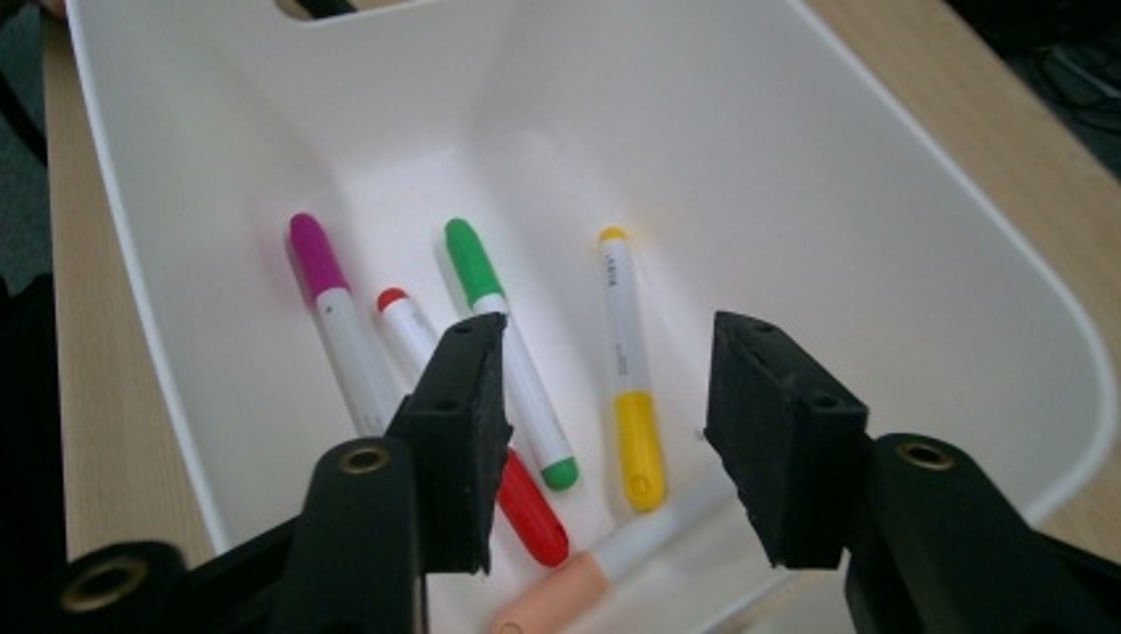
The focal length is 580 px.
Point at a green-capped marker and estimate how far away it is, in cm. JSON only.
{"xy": [551, 450], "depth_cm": 23.8}
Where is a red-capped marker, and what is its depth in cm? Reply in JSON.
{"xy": [524, 505], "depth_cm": 22.7}
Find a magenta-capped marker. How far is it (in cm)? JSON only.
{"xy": [323, 278], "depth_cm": 24.9}
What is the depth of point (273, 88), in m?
0.24
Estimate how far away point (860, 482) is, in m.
0.07
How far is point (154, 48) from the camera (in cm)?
17.9
